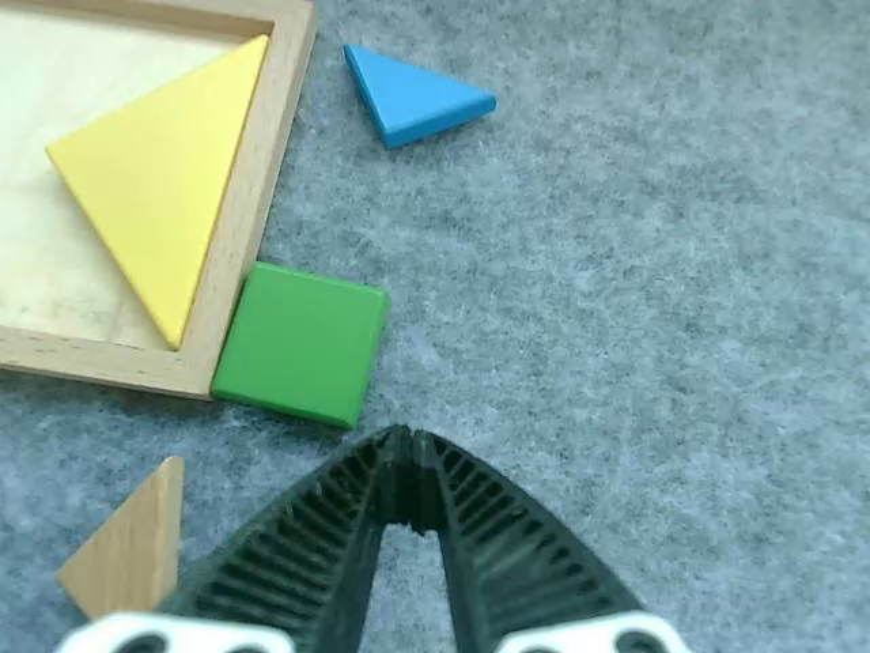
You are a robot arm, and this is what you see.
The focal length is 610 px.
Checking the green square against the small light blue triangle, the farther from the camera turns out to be the small light blue triangle.
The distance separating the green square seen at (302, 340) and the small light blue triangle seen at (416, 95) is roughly 78 millimetres.
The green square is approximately 36 millimetres in width.
